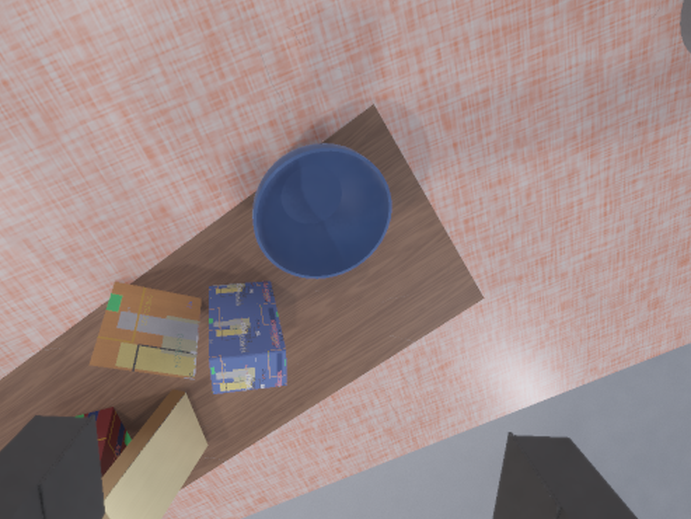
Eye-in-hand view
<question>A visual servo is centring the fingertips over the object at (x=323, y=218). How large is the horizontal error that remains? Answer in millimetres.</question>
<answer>69</answer>
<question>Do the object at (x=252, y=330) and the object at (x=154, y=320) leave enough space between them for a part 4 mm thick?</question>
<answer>Yes</answer>
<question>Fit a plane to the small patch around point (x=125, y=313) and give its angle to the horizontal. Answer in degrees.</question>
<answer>80</answer>
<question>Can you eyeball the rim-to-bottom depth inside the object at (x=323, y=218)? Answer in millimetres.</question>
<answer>42</answer>
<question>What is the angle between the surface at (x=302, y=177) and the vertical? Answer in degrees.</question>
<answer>89</answer>
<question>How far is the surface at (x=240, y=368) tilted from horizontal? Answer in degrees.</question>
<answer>0</answer>
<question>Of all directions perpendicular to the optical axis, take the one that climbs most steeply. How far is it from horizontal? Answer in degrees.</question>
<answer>33</answer>
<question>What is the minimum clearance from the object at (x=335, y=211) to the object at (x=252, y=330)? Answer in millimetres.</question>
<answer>33</answer>
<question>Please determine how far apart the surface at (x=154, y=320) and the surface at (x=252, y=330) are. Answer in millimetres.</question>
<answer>77</answer>
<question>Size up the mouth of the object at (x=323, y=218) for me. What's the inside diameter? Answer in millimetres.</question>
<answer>90</answer>
